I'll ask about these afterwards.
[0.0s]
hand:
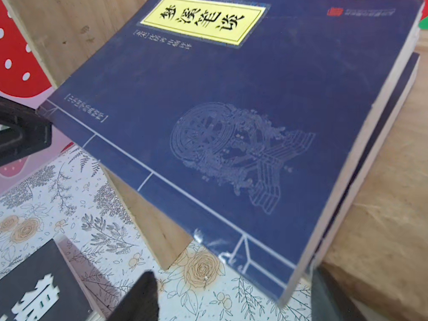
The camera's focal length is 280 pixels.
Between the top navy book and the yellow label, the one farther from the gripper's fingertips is the yellow label.
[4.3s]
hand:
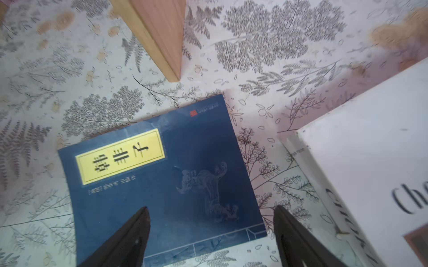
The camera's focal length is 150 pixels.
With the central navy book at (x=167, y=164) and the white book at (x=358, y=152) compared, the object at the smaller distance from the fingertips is the central navy book.
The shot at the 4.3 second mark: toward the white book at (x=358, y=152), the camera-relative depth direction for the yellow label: closer
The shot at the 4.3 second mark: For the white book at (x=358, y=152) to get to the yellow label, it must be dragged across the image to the left.
